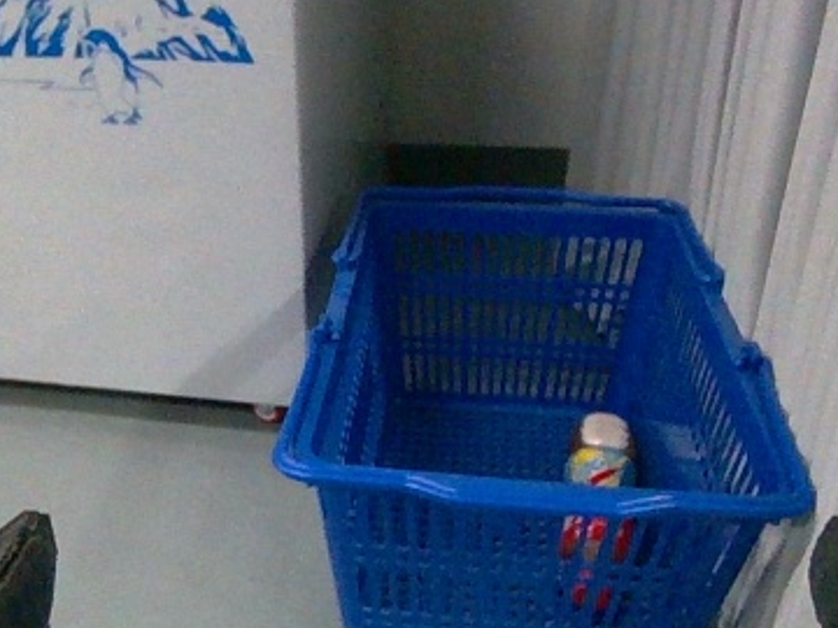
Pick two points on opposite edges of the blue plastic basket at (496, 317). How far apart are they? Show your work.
True size ≈ 32.2 cm
Edges: (288, 417), (803, 464)
Size in the image = √((803 − 288)² + (464 − 417)²) = 517 px
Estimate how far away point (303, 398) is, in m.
0.643
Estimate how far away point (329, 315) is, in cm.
71.8
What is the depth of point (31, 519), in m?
0.098
